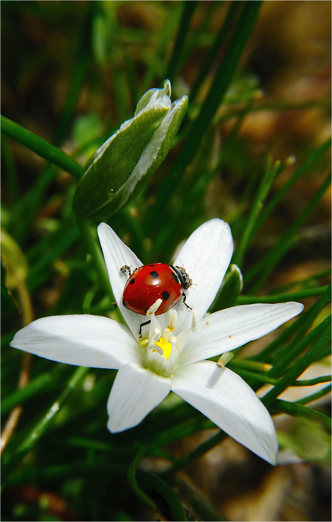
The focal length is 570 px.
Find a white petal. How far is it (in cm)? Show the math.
Pixel: (79, 341)
Edges: (15, 334), (137, 347)
Size in the image = √((137 - 15)² + (347 - 334)²) = 123 px
Actual size ≈ 1.3 cm
Depth = focal length × actual size / size in the image = 570 × 1.3 / 123 = 6.0 cm
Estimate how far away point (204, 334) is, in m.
0.070
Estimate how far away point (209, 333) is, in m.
0.069
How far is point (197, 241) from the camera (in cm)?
7.5
